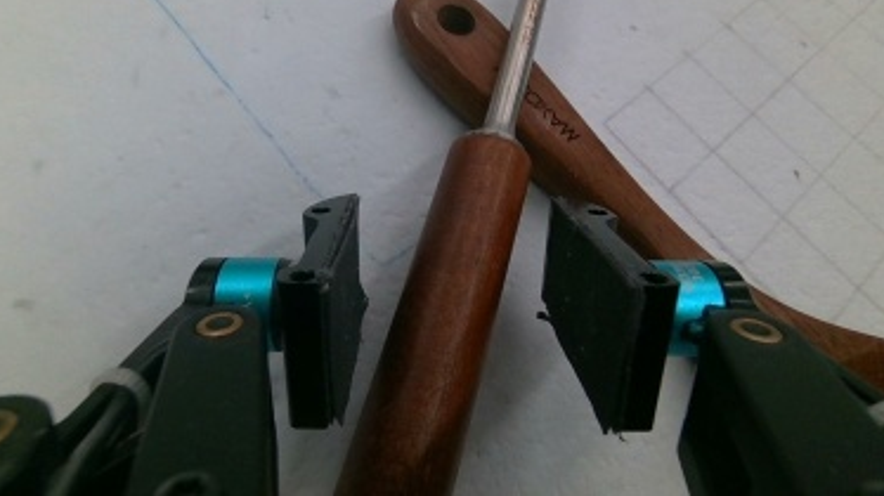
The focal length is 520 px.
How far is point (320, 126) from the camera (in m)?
0.125
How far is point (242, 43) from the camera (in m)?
0.131
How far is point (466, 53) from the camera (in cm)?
12.1
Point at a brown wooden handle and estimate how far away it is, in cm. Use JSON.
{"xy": [403, 461], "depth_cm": 7.4}
